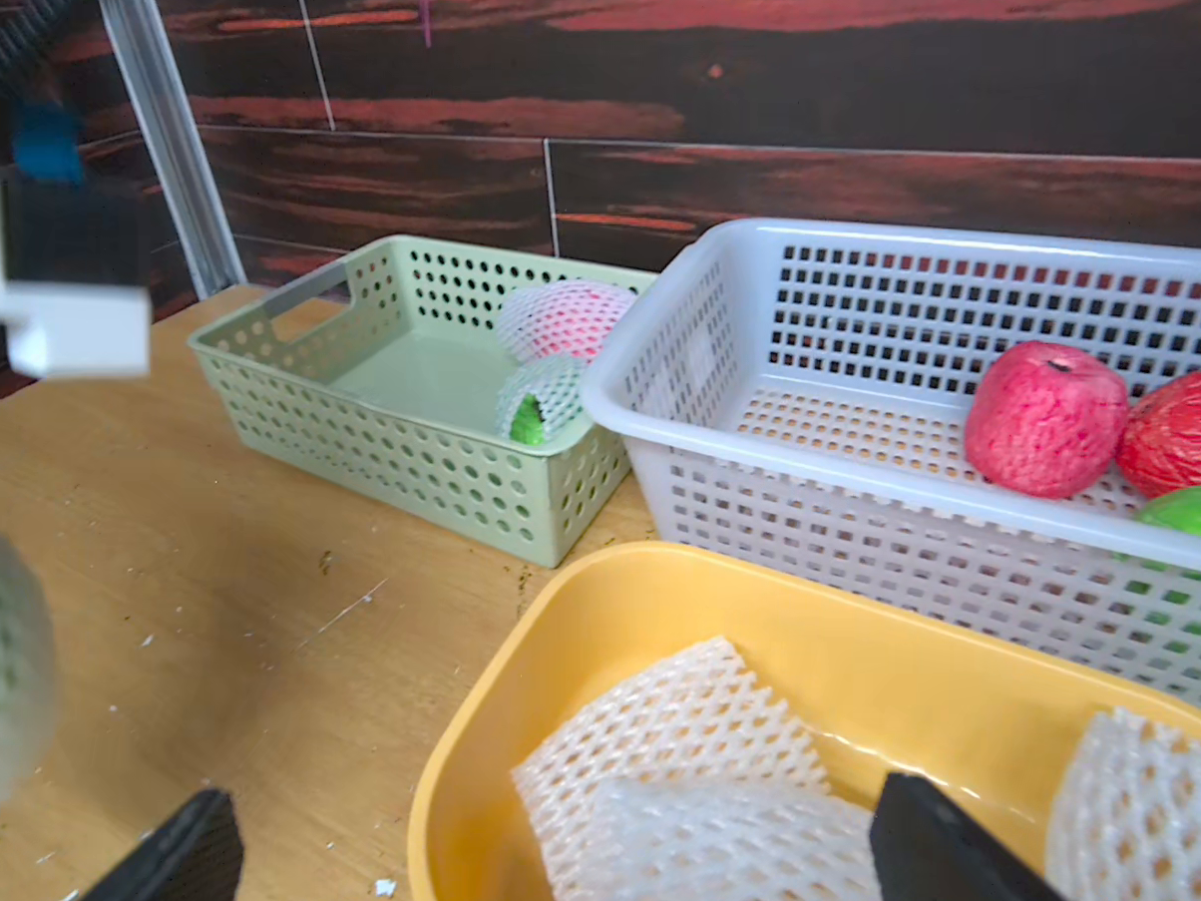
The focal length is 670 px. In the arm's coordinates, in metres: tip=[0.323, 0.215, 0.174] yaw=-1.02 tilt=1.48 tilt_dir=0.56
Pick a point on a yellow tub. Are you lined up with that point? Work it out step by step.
Yellow tub: at (467, 807)
Where the gripper would land if lowered straight down: below the picture
Error right in the picture ~ -0.036 m
Error up in the picture ~ 0.075 m
Picture right, in the arm's axes = (cos(yaw), sin(yaw)) = (cos(-1.02), sin(-1.02)) = (0.523, -0.852)
Picture up, in the arm's axes = (-sin(yaw), cos(yaw)) = (0.852, 0.523)
Move = error right * picture right + error up * picture up = -0.036 * (0.523, -0.852) + 0.075 * (0.852, 0.523) = (0.045, 0.070) m
Target = tip + move = (0.323, 0.215) + (0.045, 0.070) = (0.368, 0.285) m
Length of the move = sqrt(0.045**2 + 0.070**2) = 0.083 m
Lined up (within 0.02 m)? 0.083 >= 0.02, so no
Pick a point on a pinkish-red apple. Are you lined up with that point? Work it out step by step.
Pinkish-red apple: at (1045, 433)
Where the gripper would land if lowered straight down: below the picture
Error right in the picture ~ 0.247 m
Error up in the picture ~ 0.240 m
Picture right, in the arm's axes = (cos(yaw), sin(yaw)) = (cos(-1.02), sin(-1.02)) = (0.523, -0.852)
Picture up, in the arm's axes = (-sin(yaw), cos(yaw)) = (0.852, 0.523)
Move = error right * picture right + error up * picture up = 0.247 * (0.523, -0.852) + 0.240 * (0.852, 0.523) = (0.334, -0.085) m
Target = tip + move = (0.323, 0.215) + (0.334, -0.085) = (0.657, 0.130) m
Length of the move = sqrt(0.334**2 + (-0.085)**2) = 0.345 m
Lined up (within 0.02 m)? 0.345 >= 0.02, so no
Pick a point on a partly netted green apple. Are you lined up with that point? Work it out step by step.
Partly netted green apple: at (535, 408)
Where the gripper would land if lowered straight down: below the picture
Error right in the picture ~ -0.015 m
Error up in the picture ~ 0.280 m
Picture right, in the arm's axes = (cos(yaw), sin(yaw)) = (cos(-1.02), sin(-1.02)) = (0.523, -0.852)
Picture up, in the arm's axes = (-sin(yaw), cos(yaw)) = (0.852, 0.523)
Move = error right * picture right + error up * picture up = -0.015 * (0.523, -0.852) + 0.280 * (0.852, 0.523) = (0.231, 0.159) m
Target = tip + move = (0.323, 0.215) + (0.231, 0.159) = (0.554, 0.374) m
Length of the move = sqrt(0.231**2 + 0.159**2) = 0.280 m
Lined up (within 0.02 m)? 0.280 >= 0.02, so no
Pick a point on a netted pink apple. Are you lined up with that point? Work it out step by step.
Netted pink apple: at (567, 320)
Where the gripper would land if lowered straight down: below the picture
Error right in the picture ~ 0.005 m
Error up in the picture ~ 0.364 m
Picture right, in the arm's axes = (cos(yaw), sin(yaw)) = (cos(-1.02), sin(-1.02)) = (0.523, -0.852)
Picture up, in the arm's axes = (-sin(yaw), cos(yaw)) = (0.852, 0.523)
Move = error right * picture right + error up * picture up = 0.005 * (0.523, -0.852) + 0.364 * (0.852, 0.523) = (0.313, 0.186) m
Target = tip + move = (0.323, 0.215) + (0.313, 0.186) = (0.636, 0.401) m
Length of the move = sqrt(0.313**2 + 0.186**2) = 0.364 m
Lined up (within 0.02 m)? 0.364 >= 0.02, so no
